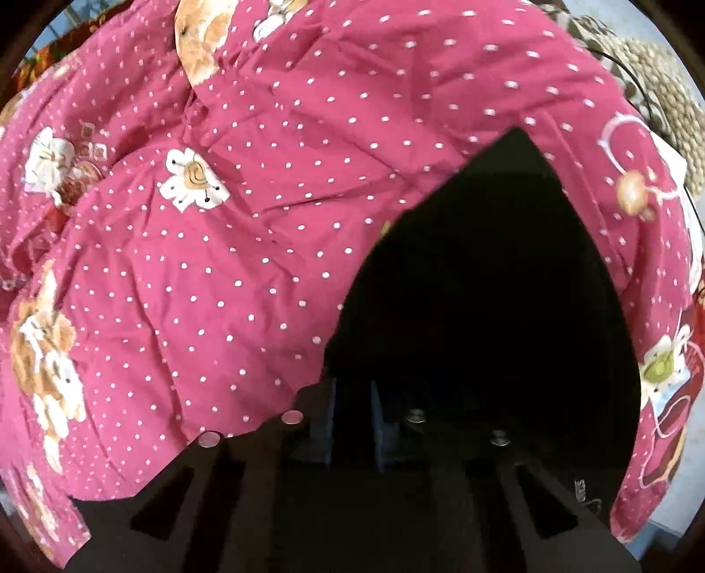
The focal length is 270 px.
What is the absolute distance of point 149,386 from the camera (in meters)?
0.133

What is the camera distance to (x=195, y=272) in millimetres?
138

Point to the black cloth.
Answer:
(485, 309)

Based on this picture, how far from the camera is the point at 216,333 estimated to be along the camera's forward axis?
0.138 m

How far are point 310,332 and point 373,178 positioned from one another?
0.326 feet

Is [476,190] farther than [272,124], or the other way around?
[272,124]

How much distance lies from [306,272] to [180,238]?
0.274 feet

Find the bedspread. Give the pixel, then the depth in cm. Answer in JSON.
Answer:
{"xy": [220, 265], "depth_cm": 13.7}

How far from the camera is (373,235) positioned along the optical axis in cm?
14.9

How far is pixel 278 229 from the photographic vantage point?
15.0cm

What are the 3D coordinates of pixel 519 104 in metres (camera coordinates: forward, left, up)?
(0.080, -0.075, 0.085)

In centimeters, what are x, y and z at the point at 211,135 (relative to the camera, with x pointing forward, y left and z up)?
(15.8, 10.6, 12.2)

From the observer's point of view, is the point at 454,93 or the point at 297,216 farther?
the point at 297,216

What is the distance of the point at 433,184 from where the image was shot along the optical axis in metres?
0.149

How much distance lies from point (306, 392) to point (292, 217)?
0.103 meters

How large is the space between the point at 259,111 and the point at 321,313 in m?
0.152

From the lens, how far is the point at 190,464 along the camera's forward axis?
0.176 feet

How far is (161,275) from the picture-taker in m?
0.140

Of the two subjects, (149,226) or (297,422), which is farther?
(149,226)
